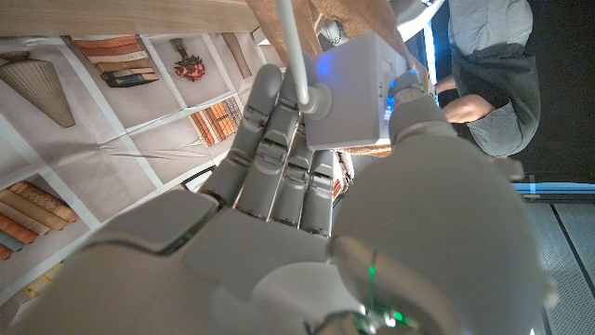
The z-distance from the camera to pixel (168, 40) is 593 millimetres.
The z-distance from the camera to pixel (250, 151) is 109 millimetres.
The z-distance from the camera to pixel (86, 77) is 458 millimetres.
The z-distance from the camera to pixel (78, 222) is 434 millimetres.
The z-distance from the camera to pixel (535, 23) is 1199 millimetres.
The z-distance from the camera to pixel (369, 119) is 102 millimetres.
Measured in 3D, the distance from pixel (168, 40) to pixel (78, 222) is 484 millimetres.
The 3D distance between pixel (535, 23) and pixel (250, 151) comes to 1935 millimetres.
